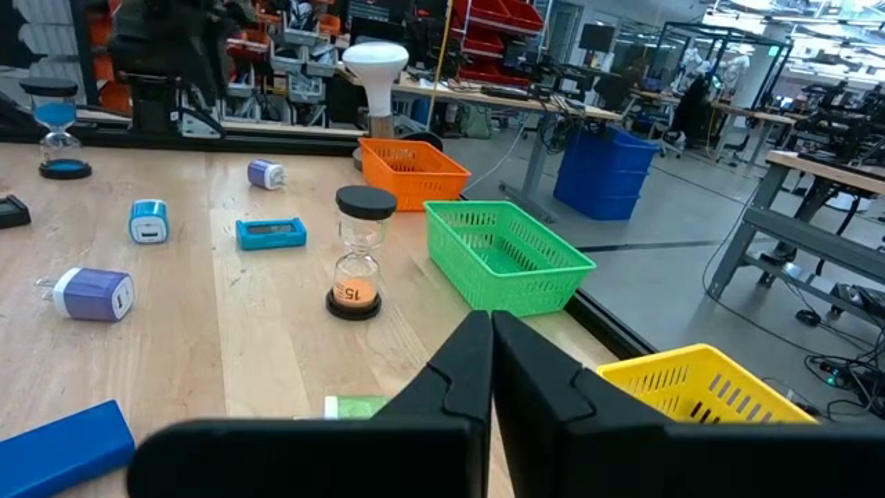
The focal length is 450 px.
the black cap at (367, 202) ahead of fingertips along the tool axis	23 centimetres.
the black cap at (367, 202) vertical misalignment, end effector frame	3 centimetres down.
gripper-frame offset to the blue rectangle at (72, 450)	19 centimetres to the left, 11 centimetres down, 7 centimetres forward.
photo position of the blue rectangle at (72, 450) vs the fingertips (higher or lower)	Lower.
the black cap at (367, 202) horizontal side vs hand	Left.
